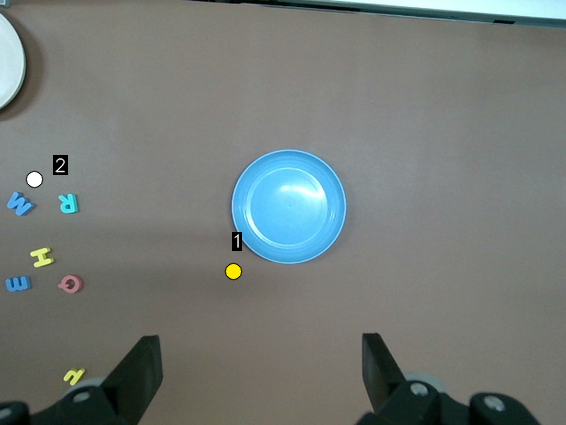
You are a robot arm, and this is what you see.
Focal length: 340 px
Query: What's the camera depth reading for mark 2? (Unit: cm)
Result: Roughly 61.4 cm
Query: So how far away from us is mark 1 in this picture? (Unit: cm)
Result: Roughly 62.0 cm
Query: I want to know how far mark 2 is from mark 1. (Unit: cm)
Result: Roughly 39.9 cm
